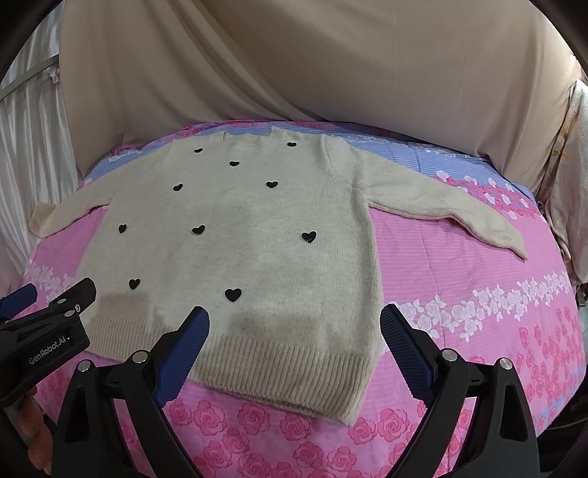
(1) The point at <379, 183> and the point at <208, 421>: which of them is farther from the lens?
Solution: point at <379, 183>
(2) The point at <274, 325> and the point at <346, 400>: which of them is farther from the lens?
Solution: point at <274, 325>
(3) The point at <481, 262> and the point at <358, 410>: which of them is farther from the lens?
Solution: point at <481, 262>
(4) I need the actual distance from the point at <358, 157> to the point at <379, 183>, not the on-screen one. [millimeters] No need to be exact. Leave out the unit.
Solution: 79
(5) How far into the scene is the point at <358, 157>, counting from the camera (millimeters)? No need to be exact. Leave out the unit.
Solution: 442
